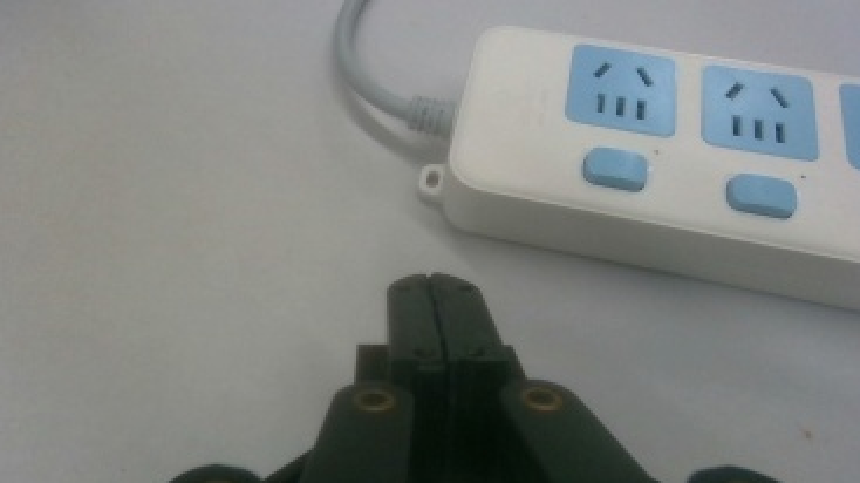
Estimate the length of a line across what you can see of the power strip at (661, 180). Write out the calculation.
True size ~ 7.2 cm
Edge pixels: (646, 265), (685, 55)
Size in pixels = sqrt((685 - 646)**2 + (265 - 55)**2) = 214 px
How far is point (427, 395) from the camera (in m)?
0.081
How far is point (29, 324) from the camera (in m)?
0.172
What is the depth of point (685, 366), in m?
0.159
